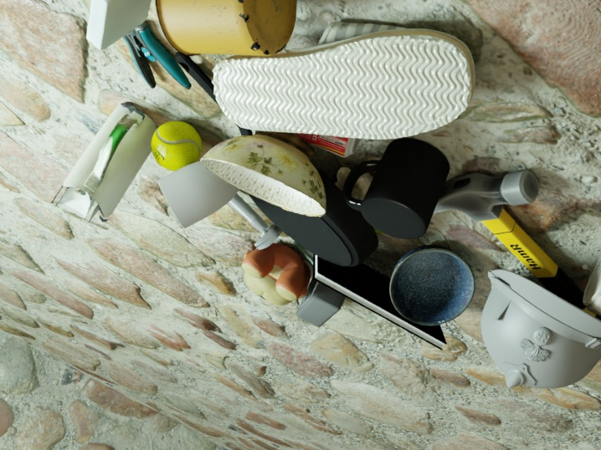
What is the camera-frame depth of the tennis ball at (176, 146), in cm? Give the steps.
Edge pixels: (150, 145), (202, 145)
True size across the view: about 6.8 cm
Size in pixels = 202 - 150 = 52 px
Focal length: about 770 px
Depth = focal length * true size / size in pixels = 770 * 6.8 / 52 = 100.7 cm
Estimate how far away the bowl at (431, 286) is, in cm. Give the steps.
Edge pixels: (389, 286), (474, 286)
True size across the view: about 11.7 cm
Size in pixels = 474 - 389 = 85 px
Depth = focal length * true size / size in pixels = 770 * 11.7 / 85 = 106.0 cm
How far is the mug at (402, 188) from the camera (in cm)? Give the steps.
Edge pixels: (419, 139), (376, 230)
True size across the view: about 11.5 cm
Size in pixels = sqrt((419 - 376)^2 + (230 - 139)^2) = 101 px
Depth = focal length * true size / size in pixels = 770 * 11.5 / 101 = 87.7 cm
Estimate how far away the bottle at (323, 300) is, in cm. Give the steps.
Edge pixels: (329, 286), (309, 323)
True size across the view: about 6.7 cm
Size in pixels = sqrt((329 - 309)^2 + (323 - 286)^2) = 42 px
Depth = focal length * true size / size in pixels = 770 * 6.7 / 42 = 122.8 cm
